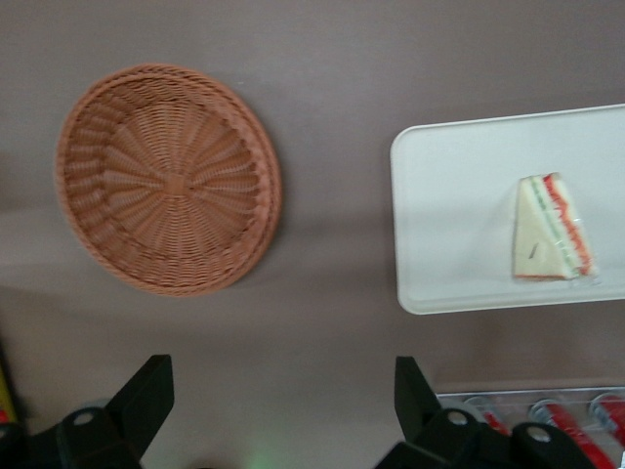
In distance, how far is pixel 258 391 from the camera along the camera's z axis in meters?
0.614

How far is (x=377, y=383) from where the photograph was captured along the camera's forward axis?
59.9cm

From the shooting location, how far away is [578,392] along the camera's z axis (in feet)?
1.913

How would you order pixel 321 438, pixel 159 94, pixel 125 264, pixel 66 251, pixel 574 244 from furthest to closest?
1. pixel 321 438
2. pixel 66 251
3. pixel 125 264
4. pixel 159 94
5. pixel 574 244

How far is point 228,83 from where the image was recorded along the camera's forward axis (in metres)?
0.492

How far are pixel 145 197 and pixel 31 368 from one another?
0.373 m

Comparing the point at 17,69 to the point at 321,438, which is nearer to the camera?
the point at 17,69

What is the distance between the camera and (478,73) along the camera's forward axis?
1.555ft

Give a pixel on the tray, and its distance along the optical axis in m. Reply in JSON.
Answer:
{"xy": [450, 215], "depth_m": 0.522}

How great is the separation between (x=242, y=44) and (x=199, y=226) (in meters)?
0.246

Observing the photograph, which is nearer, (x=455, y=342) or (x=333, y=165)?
(x=333, y=165)

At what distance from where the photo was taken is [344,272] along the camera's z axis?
0.553m

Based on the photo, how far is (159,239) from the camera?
54.1 centimetres

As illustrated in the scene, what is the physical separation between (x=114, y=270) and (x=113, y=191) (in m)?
0.110

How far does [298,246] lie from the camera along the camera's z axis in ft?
1.791

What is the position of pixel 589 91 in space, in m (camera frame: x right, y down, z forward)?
(0.344, -0.186, 0.472)

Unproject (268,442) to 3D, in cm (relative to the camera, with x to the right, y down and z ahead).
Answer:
(-8.0, 34.4, 64.0)

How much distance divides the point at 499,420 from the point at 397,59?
534mm
